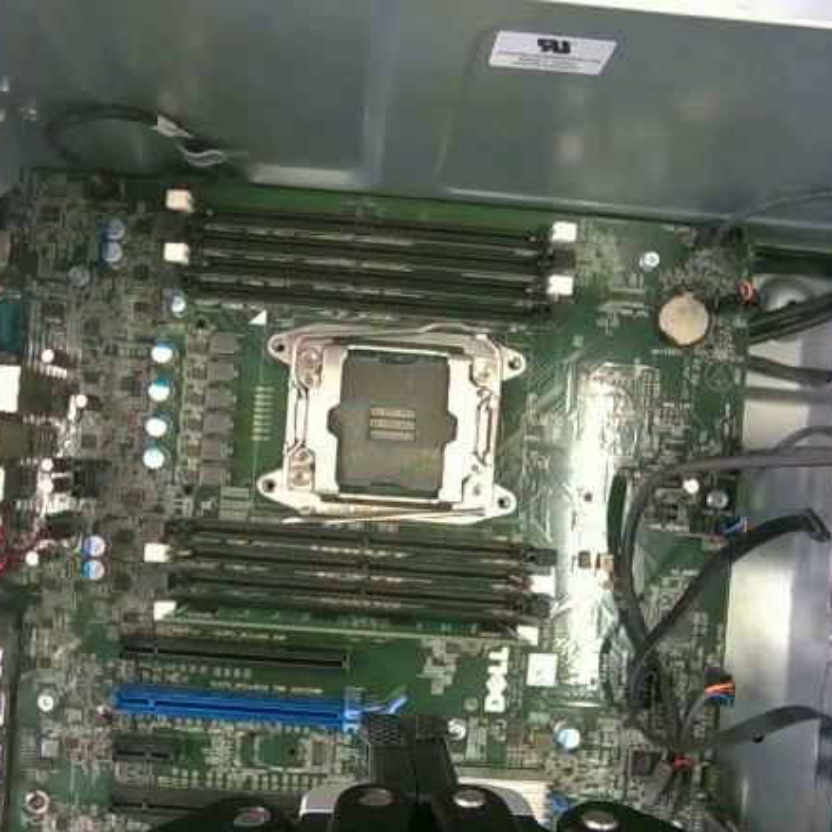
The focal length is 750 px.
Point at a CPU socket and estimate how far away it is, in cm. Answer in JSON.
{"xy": [394, 409], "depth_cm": 29.9}
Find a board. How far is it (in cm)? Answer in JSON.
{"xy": [608, 403], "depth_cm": 30.3}
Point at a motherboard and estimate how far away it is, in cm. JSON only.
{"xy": [321, 445], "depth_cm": 29.4}
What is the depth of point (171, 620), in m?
0.293
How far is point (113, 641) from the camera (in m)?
0.300
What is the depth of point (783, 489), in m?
0.316
